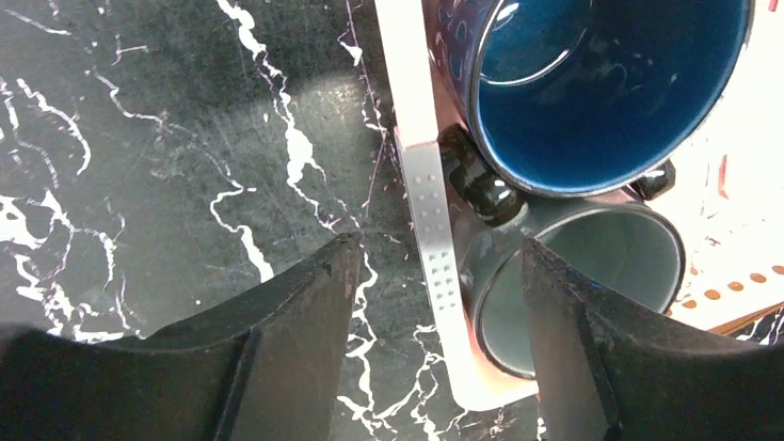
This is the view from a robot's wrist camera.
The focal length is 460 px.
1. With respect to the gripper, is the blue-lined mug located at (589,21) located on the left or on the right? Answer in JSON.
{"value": "right"}
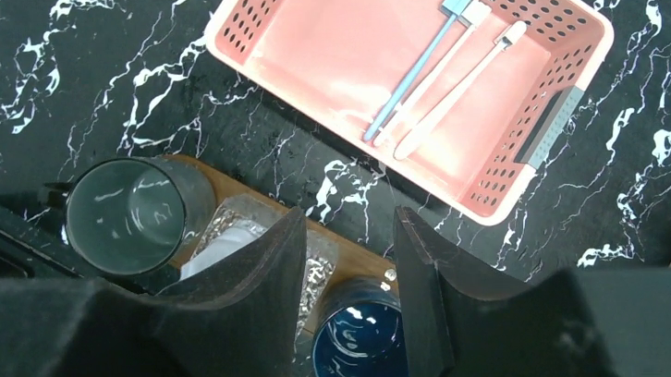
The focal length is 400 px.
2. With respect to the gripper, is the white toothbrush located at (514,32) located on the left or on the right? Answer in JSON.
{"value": "right"}
